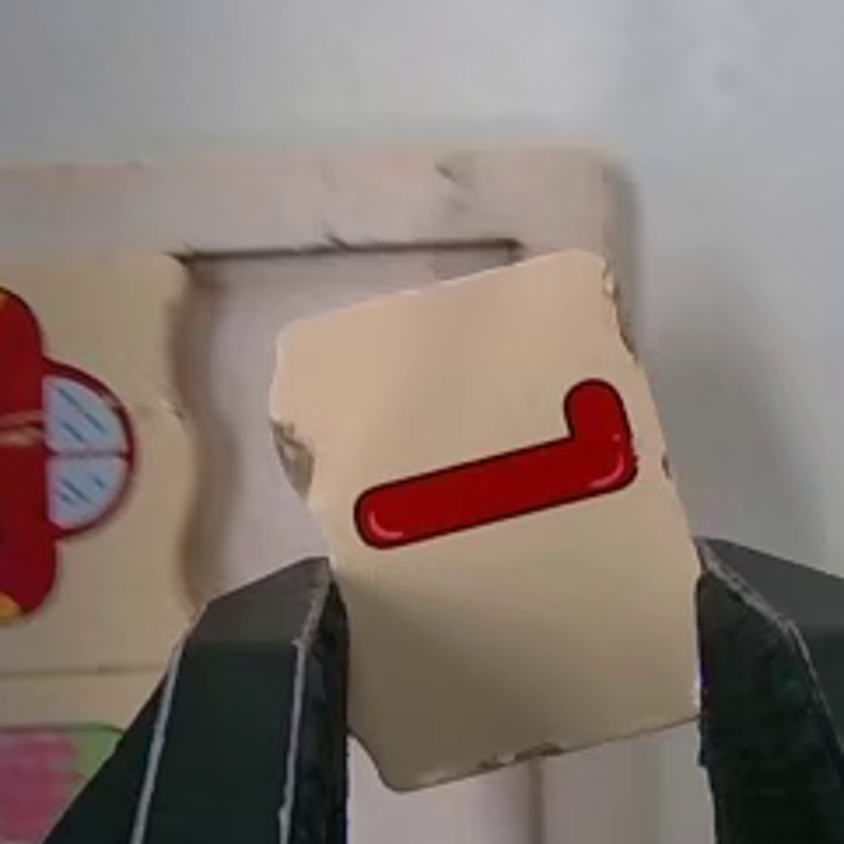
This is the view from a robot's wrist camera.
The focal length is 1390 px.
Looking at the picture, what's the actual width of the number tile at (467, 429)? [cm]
Maybe 2.4 centimetres.
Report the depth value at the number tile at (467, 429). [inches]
Maybe 3.9 inches.
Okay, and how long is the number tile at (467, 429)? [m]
That's around 0.034 metres.
